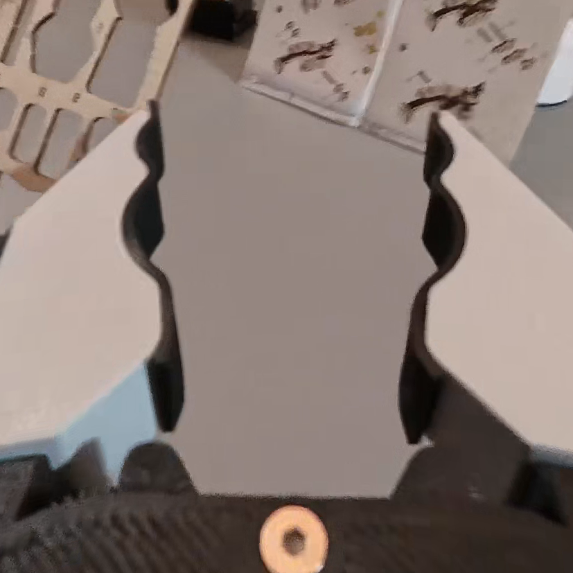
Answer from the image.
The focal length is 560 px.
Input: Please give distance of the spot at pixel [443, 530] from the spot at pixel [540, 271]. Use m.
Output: Just about 0.044 m.
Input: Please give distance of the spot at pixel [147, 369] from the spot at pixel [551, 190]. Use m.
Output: Just about 0.283 m.
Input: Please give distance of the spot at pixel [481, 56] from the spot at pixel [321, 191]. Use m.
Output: Just about 0.114 m.
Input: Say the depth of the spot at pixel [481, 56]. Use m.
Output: Estimated at 0.279 m.
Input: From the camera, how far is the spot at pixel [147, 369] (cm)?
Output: It's 7.4 cm away.
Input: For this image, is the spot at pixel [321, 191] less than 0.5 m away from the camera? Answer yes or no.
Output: Yes
